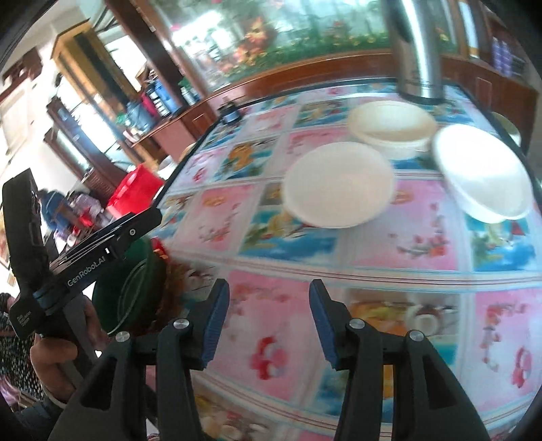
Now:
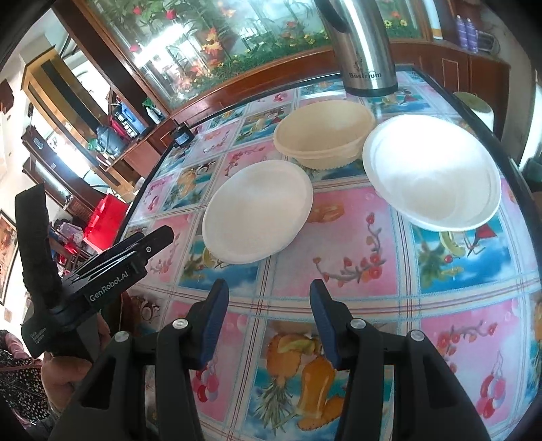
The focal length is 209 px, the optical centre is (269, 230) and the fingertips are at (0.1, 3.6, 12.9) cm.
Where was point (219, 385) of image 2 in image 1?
[289, 358]
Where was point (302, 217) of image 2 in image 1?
[385, 196]
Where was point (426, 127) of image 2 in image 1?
[481, 138]
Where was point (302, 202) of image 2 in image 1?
[386, 184]
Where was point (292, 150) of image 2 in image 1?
[371, 138]
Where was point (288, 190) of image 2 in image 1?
[373, 171]
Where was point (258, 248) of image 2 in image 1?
[341, 220]
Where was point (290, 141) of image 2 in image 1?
[368, 130]
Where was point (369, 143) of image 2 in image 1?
[439, 142]
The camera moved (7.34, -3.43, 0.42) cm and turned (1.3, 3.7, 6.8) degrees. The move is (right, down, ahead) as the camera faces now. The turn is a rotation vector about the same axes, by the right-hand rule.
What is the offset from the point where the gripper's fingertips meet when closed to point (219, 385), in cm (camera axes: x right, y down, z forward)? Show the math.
In image 1: (289, 358)
Lens distortion: too large to triangulate
Depth by eye ≈ 16.8 cm
Right of the camera ≈ -5.2 cm
Down from the camera ≈ 16.0 cm
From the fingertips = (right, down, depth) - fingertips = (-5.2, 16.0, 16.8) - (0.1, 3.6, 12.9) = (-5.3, 12.4, 3.9) cm
If I closed now, would that point be between the fingertips? no
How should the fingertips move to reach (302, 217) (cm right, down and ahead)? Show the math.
In image 1: (385, 196)
Lens distortion: too large to triangulate
Depth by eye ≈ 18.3 cm
Right of the camera = (x - centre x) × depth / focal length = (302 - 269) × 18.3 / 209 = 2.9 cm
Down from the camera = (y - centre y) × depth / focal length = (217 - 230) × 18.3 / 209 = -1.1 cm
From the fingertips = (right, down, depth) - fingertips = (2.9, -1.1, 18.3) - (0.1, 3.6, 12.9) = (2.8, -4.7, 5.4) cm
If I closed now, would that point be between the fingertips? no
